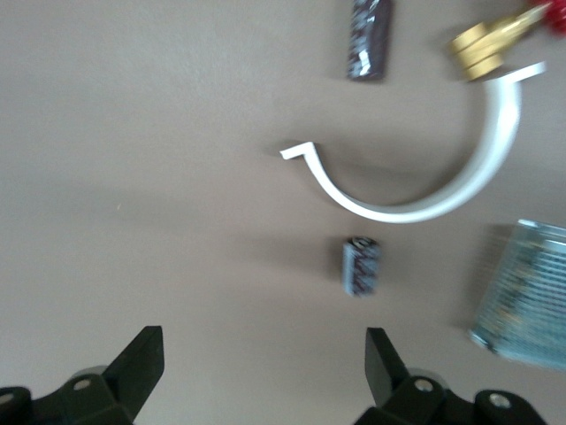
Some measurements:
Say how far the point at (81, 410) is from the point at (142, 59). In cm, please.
Around 28 cm, point to point.
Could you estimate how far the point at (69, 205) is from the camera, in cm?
Around 33 cm.
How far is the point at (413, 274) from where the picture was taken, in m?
The depth is 0.33 m.
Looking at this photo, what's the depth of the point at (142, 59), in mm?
Somewhere near 288 mm.
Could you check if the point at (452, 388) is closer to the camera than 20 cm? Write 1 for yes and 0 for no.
0
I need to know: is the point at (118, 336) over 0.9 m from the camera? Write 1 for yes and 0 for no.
0
